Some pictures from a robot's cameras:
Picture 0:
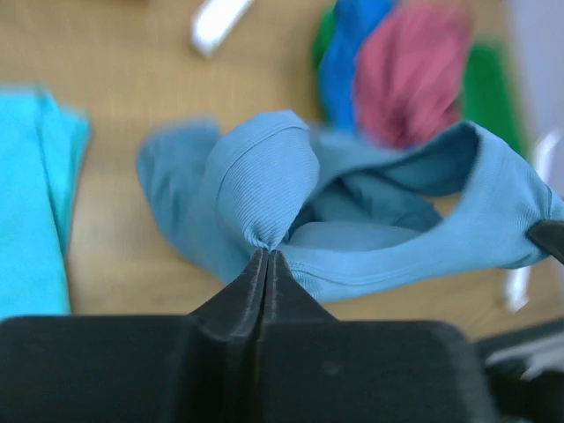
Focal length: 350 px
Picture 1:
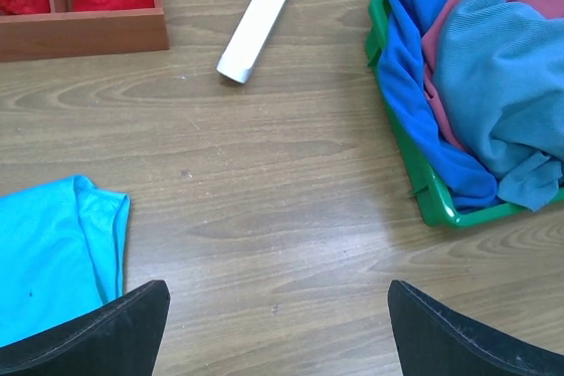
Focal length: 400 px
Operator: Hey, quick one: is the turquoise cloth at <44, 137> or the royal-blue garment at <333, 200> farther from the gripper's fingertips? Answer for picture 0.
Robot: the turquoise cloth
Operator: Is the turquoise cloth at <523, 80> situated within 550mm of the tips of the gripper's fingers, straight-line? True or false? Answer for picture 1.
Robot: true
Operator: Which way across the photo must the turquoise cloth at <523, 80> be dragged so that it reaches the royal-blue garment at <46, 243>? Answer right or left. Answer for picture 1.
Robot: left
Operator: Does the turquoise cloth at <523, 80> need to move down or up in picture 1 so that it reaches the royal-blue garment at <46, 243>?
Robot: down
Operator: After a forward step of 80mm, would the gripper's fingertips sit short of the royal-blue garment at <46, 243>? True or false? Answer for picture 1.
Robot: true
